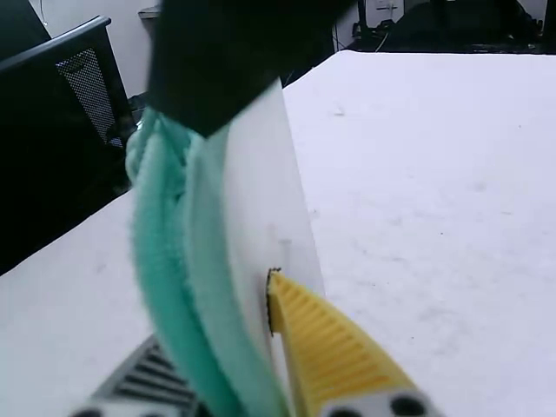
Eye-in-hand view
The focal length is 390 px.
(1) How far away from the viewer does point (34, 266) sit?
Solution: 46.1 cm
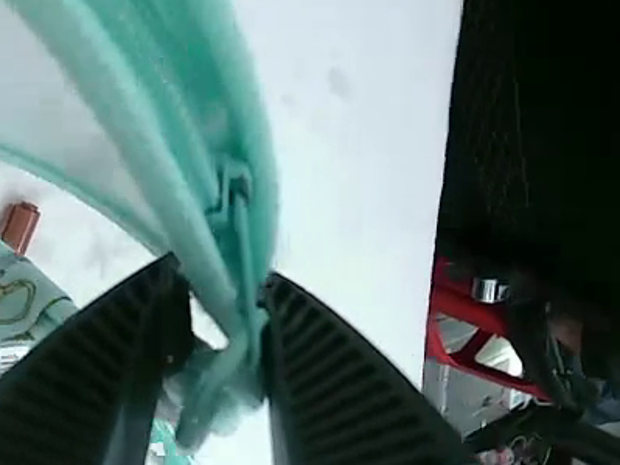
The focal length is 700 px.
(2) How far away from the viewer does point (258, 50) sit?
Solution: 37.3 cm
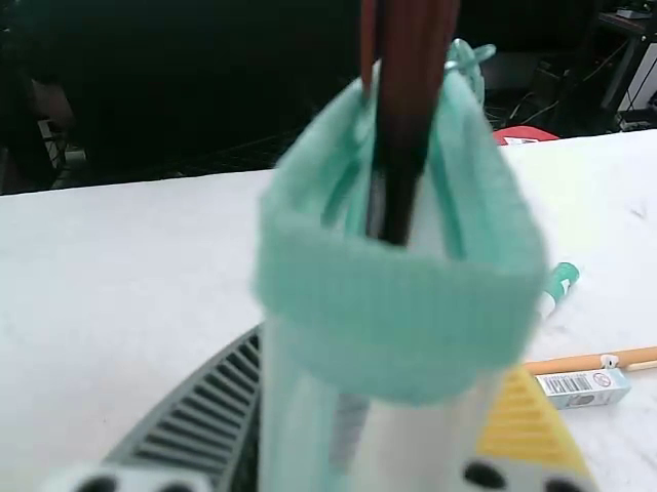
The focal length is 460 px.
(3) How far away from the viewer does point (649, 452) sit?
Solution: 27.6 cm
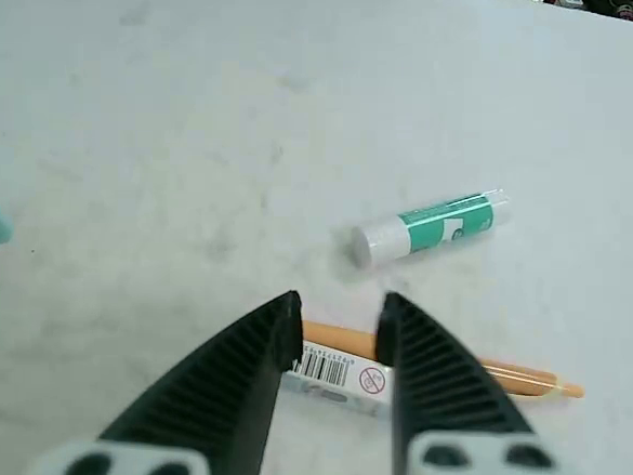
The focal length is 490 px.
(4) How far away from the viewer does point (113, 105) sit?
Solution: 32.2 cm
